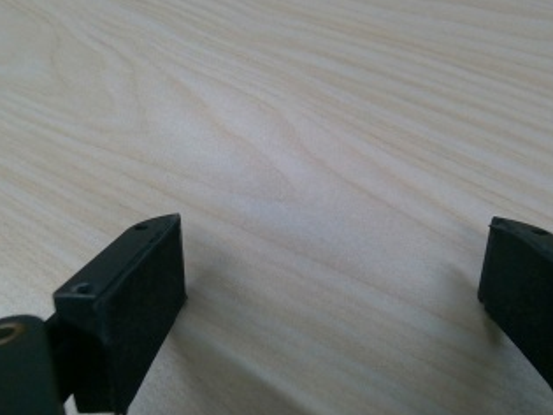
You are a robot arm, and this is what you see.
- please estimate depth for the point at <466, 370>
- 9.0 centimetres
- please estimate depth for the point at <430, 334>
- 9.5 centimetres
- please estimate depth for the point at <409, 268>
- 10.4 centimetres
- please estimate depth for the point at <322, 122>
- 13.0 centimetres
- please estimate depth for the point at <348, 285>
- 10.2 centimetres
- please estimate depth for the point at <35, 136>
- 13.2 centimetres
